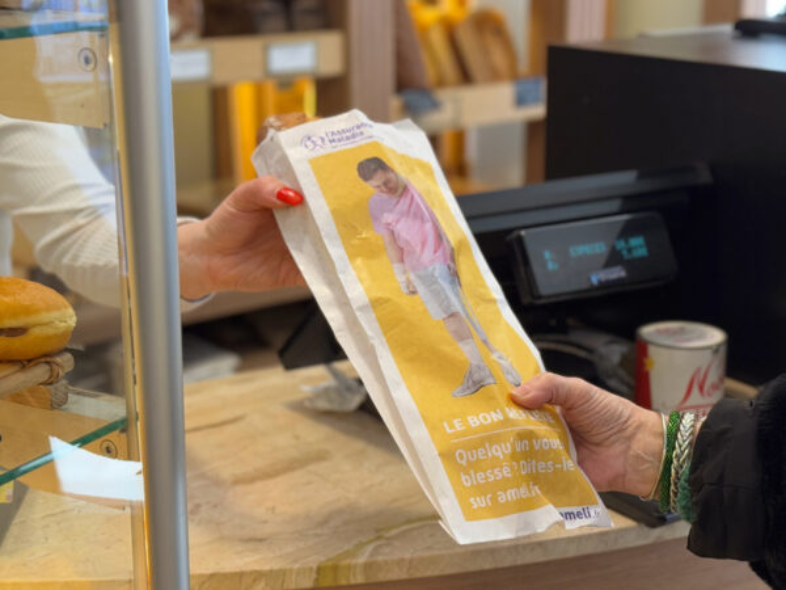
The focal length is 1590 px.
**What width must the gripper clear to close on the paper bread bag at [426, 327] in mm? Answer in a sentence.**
The physical width of the paper bread bag at [426, 327] comes out to 119 mm.

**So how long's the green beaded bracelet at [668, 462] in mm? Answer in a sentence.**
The estimated length of the green beaded bracelet at [668, 462] is 76 mm.

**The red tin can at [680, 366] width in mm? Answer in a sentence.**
The red tin can at [680, 366] has a width of 93 mm.

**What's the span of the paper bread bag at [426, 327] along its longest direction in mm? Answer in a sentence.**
The overall length of the paper bread bag at [426, 327] works out to 341 mm.

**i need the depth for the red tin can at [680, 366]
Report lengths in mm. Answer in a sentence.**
The distance between the lens and the red tin can at [680, 366] is 1373 mm.

